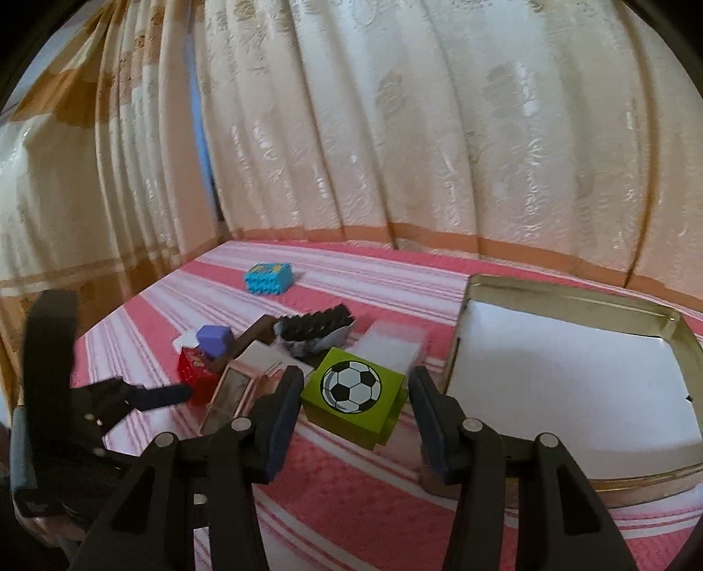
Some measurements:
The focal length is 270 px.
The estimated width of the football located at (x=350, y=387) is 24 mm.
